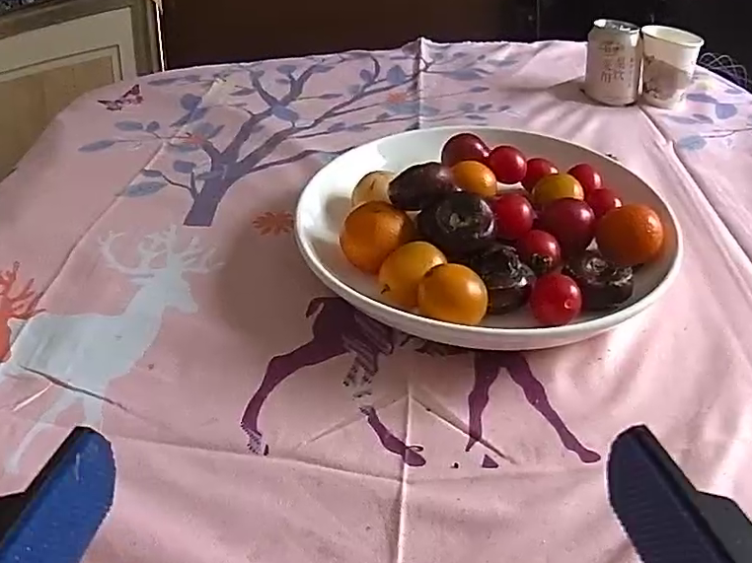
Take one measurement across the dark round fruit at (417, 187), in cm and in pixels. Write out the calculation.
Actual size ≈ 4.1 cm
Edges: (390, 201), (450, 171)
Size in pixels = sqrt((450 - 390)^2 + (201 - 171)^2) = 67 px
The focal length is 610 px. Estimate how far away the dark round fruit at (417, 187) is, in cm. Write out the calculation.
Depth = focal length * actual size / size in pixels = 610 * 4.1 / 67 = 37.3 cm
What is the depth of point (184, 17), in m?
1.284
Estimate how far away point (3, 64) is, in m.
1.228
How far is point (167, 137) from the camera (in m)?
0.614
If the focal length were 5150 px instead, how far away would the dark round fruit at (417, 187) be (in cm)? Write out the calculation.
Depth = focal length * actual size / size in pixels = 5150 * 4.1 / 67 = 315.1 cm
